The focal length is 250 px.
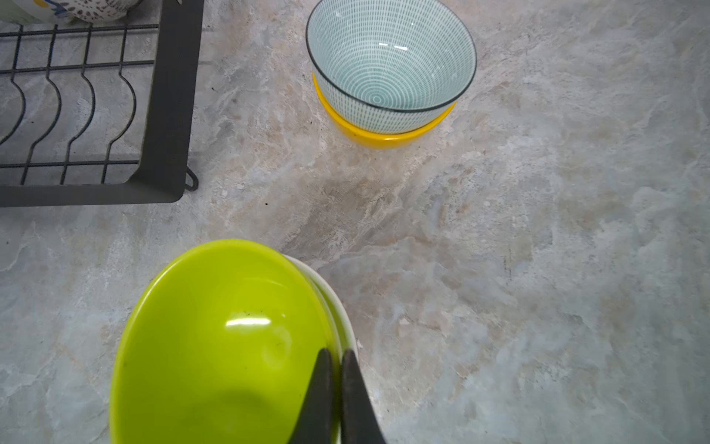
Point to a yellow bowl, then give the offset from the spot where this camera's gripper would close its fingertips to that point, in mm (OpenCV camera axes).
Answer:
(383, 137), offset (31, -107, 83)

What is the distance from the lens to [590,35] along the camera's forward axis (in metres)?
0.257

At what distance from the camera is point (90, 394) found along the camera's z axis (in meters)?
0.211

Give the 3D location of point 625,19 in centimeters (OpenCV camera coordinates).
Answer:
(29.9, -19.6, 26.0)

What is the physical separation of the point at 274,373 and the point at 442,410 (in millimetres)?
153

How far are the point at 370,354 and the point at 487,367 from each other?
9.7 centimetres

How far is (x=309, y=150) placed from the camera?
241mm

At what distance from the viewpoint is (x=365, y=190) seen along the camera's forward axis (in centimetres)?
23.4

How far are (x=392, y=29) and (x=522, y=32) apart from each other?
163mm

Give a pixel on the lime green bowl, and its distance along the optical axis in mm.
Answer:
(223,338), 131 mm

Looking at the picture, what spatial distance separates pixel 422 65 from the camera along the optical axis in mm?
208

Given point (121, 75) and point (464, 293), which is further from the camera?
point (121, 75)

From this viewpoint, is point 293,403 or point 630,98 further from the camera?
point 630,98

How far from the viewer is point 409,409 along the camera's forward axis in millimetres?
201

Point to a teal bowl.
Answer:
(387, 66)

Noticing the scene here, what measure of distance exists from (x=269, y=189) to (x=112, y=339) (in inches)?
7.18

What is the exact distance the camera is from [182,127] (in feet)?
0.700

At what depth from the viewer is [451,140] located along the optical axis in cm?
23.9

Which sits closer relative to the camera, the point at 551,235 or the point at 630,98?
the point at 551,235

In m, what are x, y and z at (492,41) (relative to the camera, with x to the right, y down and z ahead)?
(0.160, -0.175, 0.259)
